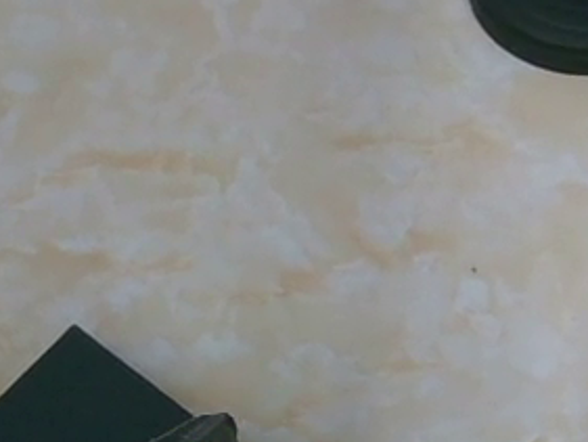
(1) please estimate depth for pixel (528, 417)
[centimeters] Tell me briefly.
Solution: In camera coordinates, pixel (528, 417) has a depth of 33 cm.
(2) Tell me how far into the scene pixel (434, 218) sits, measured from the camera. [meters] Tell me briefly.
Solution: The estimated depth of pixel (434, 218) from the camera is 0.39 m.
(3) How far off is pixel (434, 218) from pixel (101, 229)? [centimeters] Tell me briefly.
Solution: A straight line from pixel (101, 229) to pixel (434, 218) would be 14 cm long.
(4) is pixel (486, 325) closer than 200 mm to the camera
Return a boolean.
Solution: false
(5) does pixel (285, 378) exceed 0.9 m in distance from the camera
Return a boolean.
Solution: false
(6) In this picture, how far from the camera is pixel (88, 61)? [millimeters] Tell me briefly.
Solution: Relative to the camera, pixel (88, 61) sits at a depth of 457 mm.
